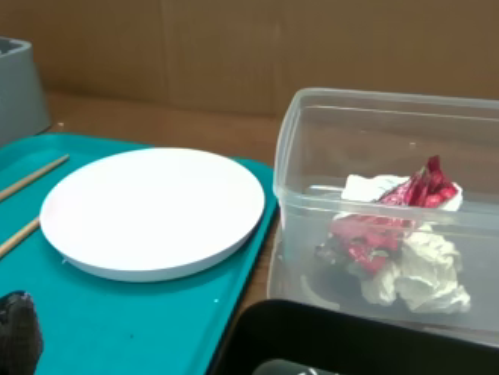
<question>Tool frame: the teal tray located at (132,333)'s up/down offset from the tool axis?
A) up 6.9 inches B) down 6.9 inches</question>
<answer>B</answer>
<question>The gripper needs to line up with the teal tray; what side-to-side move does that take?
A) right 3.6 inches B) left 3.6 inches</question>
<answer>B</answer>
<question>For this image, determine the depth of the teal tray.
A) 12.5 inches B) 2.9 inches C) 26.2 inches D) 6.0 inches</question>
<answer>A</answer>
